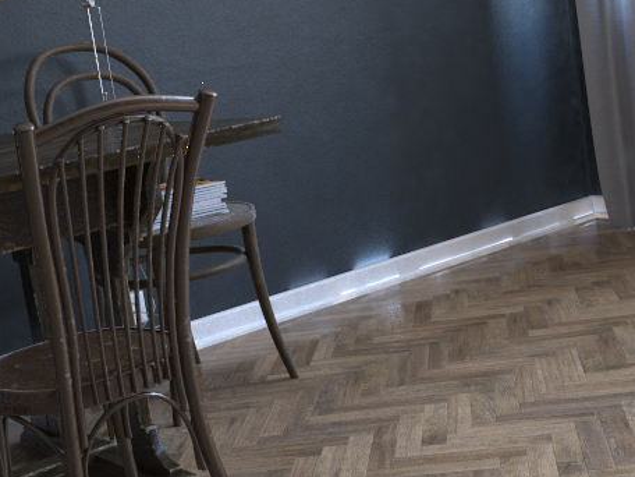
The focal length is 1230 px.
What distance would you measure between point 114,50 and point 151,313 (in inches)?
60.9

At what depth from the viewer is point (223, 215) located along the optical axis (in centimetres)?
301

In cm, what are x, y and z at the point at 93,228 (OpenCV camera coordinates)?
(-41, -2, 227)

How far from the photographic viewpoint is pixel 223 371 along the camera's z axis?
3.30 metres

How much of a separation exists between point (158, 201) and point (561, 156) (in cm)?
261

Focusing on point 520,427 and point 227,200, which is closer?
point 520,427

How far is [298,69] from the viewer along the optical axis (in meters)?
3.80

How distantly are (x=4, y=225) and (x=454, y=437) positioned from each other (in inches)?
40.1

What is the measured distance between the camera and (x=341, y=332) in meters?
3.52

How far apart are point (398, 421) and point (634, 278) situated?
4.07ft

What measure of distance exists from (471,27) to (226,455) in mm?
2117

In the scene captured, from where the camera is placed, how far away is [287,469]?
2.52 m

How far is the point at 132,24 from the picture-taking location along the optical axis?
11.3 ft

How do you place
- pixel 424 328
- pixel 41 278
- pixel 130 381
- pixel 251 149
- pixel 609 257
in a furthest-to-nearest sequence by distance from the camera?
pixel 609 257 > pixel 251 149 > pixel 424 328 > pixel 130 381 > pixel 41 278

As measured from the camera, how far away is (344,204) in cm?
394

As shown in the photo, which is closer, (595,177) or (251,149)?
(251,149)

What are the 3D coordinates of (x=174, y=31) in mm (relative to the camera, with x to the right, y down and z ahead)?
(-410, -593, 3519)

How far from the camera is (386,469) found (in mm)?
2441

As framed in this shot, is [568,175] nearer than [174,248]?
No

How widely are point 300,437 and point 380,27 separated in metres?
1.73

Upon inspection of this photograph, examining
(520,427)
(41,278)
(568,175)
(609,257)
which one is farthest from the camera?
(568,175)

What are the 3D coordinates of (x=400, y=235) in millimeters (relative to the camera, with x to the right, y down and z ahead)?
(273, -12, 4089)

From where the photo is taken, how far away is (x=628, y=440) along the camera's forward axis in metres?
2.41
